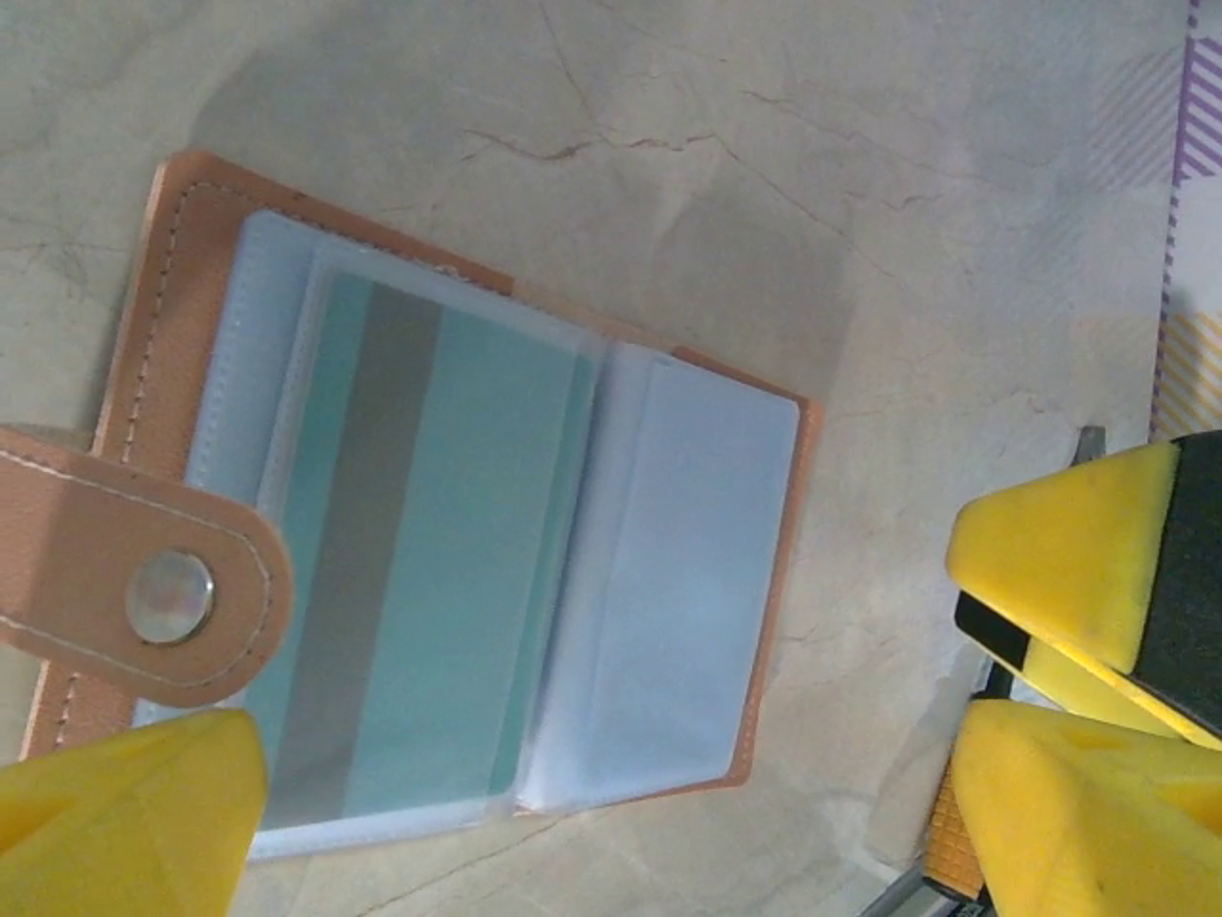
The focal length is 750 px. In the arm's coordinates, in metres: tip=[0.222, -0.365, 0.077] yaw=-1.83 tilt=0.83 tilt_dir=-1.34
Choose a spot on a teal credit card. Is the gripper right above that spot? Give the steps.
Teal credit card: at (459, 574)
Where the gripper would land: (416, 652)
Error right in the image ≈ 0.008 m
Error up in the image ≈ 0.012 m
Image right, in the arm's axes = (cos(yaw), sin(yaw)) = (cos(-1.83), sin(-1.83)) = (-0.256, -0.967)
Image up, in the arm's axes = (-sin(yaw), cos(yaw)) = (0.967, -0.256)
Move = error right × image right + error up × image up = 0.008 × (-0.256, -0.967) + 0.012 × (0.967, -0.256) = (0.010, -0.011) m
Goal = tip + move = (0.222, -0.365) + (0.010, -0.011) = (0.232, -0.376) m
Length of the move = √(0.010² + (-0.011)²) = 0.015 m
Lined up (within 0.02 m)? 0.015 < 0.02, so yes
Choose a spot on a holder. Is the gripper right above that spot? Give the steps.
Holder: at (697, 574)
Where the gripper would land: (416, 652)
Error right in the image ≈ 0.069 m
Error up in the image ≈ 0.002 m
Image right, in the arm's axes = (cos(yaw), sin(yaw)) = (cos(-1.83), sin(-1.83)) = (-0.256, -0.967)
Image up, in the arm's axes = (-sin(yaw), cos(yaw)) = (0.967, -0.256)
Move = error right × image right + error up × image up = 0.069 × (-0.256, -0.967) + 0.002 × (0.967, -0.256) = (-0.016, -0.067) m
Goal = tip + move = (0.222, -0.365) + (-0.016, -0.067) = (0.206, -0.432) m
Length of the move = √((-0.016)² + (-0.067)²) = 0.069 m
Lined up (within 0.02 m)? 0.069 ≥ 0.02, so no
